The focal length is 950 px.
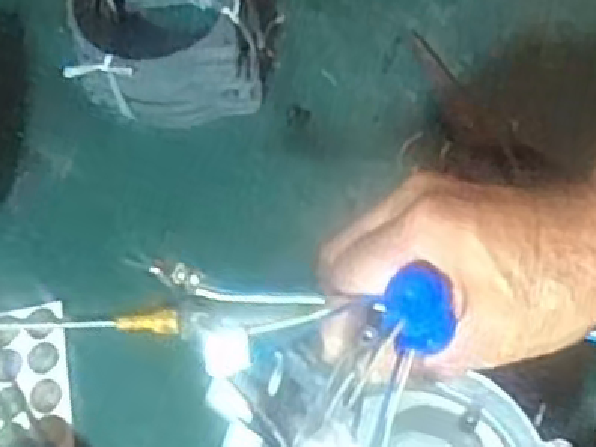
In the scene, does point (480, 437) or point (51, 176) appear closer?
point (480, 437)

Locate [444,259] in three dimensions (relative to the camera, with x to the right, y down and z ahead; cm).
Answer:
(5.8, 1.4, 37.9)

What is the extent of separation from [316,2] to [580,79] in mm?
205

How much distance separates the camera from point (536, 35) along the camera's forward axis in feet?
2.318

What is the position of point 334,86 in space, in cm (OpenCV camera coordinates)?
(2.7, -10.2, 70.1)

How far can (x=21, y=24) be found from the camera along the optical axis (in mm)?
726

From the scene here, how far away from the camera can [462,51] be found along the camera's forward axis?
0.702 metres

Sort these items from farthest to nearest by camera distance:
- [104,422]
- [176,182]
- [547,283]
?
[176,182] → [104,422] → [547,283]

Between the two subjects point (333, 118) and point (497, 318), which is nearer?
point (497, 318)

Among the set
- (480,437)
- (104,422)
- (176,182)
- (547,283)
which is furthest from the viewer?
(176,182)

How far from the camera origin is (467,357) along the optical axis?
0.394m

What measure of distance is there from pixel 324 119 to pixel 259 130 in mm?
48

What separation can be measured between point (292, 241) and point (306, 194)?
0.115ft

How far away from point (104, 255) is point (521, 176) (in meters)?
0.298

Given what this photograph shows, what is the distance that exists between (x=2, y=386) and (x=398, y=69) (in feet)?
1.163

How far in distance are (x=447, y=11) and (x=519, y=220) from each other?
1.208 feet

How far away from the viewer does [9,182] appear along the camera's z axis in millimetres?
677

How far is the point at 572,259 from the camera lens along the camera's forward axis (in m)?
0.376

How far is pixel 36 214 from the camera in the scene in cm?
67.5

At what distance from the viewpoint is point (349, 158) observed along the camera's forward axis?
67.9cm

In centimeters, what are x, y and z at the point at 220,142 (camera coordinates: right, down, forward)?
(-5.6, -5.9, 68.5)

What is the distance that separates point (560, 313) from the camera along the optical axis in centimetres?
38.1
